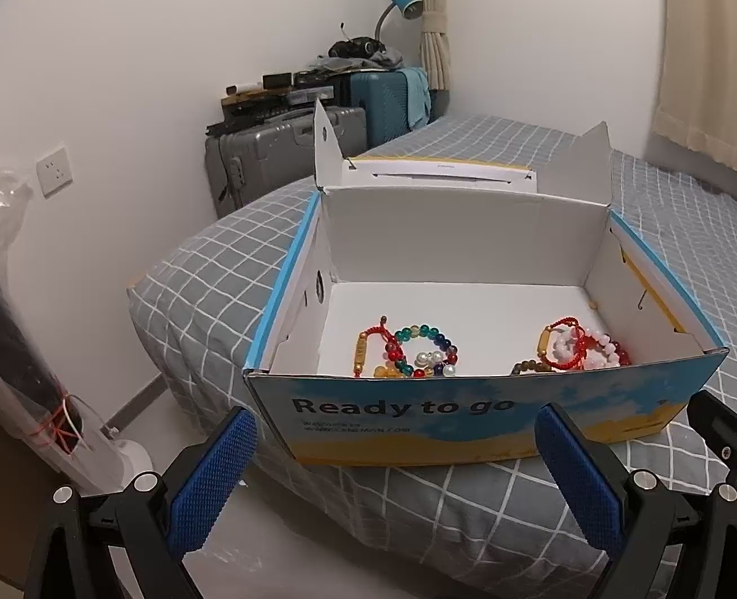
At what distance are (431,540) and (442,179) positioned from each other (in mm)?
521

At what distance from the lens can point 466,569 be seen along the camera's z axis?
0.835 feet

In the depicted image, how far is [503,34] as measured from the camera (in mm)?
977

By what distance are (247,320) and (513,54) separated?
1349 millimetres

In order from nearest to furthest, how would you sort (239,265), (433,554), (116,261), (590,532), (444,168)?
(590,532), (433,554), (239,265), (444,168), (116,261)

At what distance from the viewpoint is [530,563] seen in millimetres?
202

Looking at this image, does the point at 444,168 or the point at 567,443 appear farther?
the point at 444,168

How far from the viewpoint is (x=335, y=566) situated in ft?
1.912

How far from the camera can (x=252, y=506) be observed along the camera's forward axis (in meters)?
0.701

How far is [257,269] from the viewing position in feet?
1.451

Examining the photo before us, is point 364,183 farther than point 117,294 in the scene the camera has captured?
No

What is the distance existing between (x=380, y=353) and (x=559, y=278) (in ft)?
0.817

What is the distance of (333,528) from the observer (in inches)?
25.80

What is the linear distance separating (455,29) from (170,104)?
1.101 meters

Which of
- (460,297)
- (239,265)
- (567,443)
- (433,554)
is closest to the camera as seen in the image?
(567,443)

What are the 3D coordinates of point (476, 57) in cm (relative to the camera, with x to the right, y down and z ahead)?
(41.0, -98.0, 109.7)

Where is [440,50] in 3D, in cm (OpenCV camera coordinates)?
(25.4, -96.2, 106.2)

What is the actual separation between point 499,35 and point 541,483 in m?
1.453

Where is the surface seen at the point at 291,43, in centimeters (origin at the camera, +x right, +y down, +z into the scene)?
(-27.1, -84.4, 89.5)

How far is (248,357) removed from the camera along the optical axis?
17.9 centimetres

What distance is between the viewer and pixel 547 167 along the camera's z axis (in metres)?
0.501

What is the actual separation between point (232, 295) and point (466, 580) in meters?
0.436

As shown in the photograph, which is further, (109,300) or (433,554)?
(109,300)
